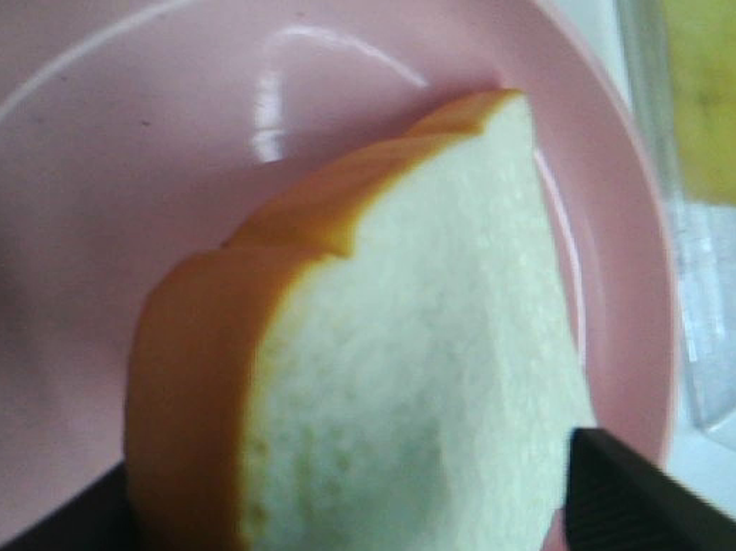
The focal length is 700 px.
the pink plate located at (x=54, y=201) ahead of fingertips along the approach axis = 3.3 centimetres.
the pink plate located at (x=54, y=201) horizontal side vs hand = Left.
